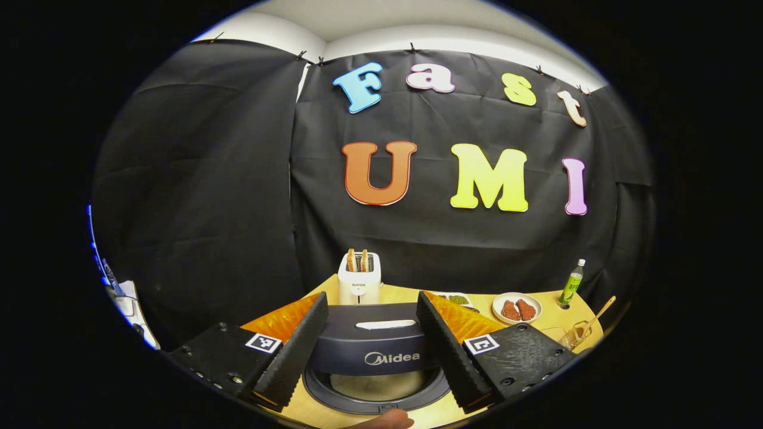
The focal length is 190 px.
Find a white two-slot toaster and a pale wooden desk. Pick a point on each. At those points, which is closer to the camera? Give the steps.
White two-slot toaster: at (359, 280), depth ≈ 46.4 cm
Pale wooden desk: at (411, 294), depth ≈ 63.2 cm
Compare the depths: 46.4 < 63.2
Closer: white two-slot toaster
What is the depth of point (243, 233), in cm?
64.5
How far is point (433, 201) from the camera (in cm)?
71.5
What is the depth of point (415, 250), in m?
0.746
